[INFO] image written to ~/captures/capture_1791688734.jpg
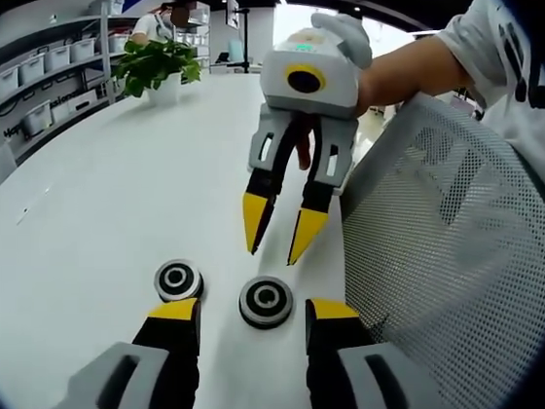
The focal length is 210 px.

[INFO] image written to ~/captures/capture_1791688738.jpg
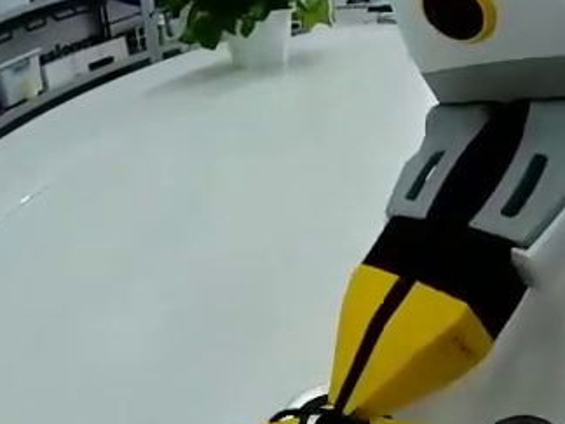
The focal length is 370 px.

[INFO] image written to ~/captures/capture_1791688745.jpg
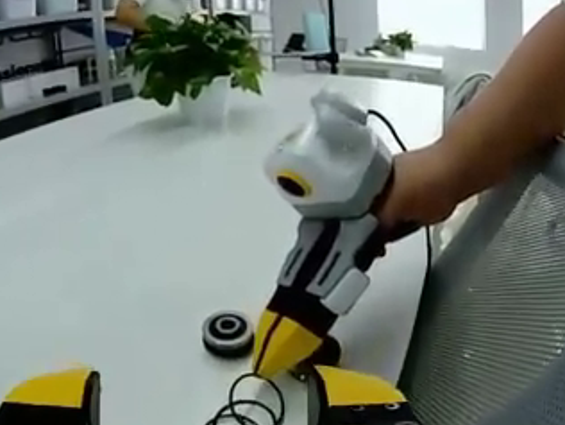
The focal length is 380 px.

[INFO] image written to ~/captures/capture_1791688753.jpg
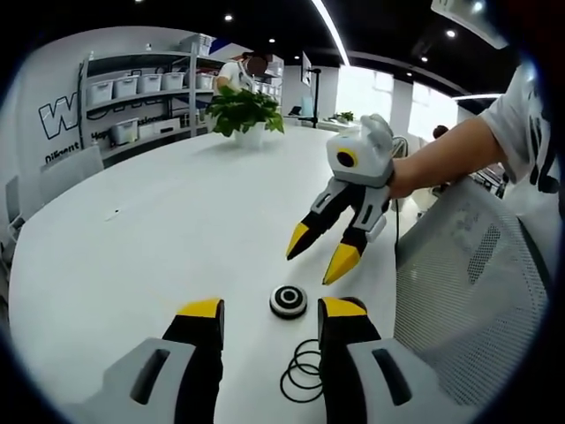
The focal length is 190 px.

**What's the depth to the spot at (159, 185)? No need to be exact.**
Roughly 46 cm

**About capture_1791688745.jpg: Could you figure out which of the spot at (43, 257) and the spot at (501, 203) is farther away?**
The spot at (43, 257)

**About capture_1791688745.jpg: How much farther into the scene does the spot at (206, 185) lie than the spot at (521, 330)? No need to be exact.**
Roughly 37 cm

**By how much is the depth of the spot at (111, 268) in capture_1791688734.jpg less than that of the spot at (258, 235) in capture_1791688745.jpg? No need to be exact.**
31 cm

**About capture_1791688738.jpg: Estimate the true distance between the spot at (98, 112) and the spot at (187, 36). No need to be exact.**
Roughly 24 cm

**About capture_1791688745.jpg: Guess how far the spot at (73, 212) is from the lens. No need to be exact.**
Roughly 51 cm

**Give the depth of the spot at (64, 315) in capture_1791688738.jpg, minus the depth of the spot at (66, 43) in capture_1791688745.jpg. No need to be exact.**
-223 cm

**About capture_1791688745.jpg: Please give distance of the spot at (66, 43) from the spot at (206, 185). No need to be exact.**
Roughly 272 cm

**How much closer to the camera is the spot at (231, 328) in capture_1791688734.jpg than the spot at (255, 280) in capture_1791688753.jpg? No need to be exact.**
9 cm

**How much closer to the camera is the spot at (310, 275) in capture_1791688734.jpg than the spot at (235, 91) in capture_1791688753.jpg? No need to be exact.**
52 cm

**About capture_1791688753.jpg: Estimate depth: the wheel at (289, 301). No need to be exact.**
Roughly 19 cm

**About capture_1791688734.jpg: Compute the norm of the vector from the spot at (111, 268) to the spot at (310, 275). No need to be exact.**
Roughly 21 cm

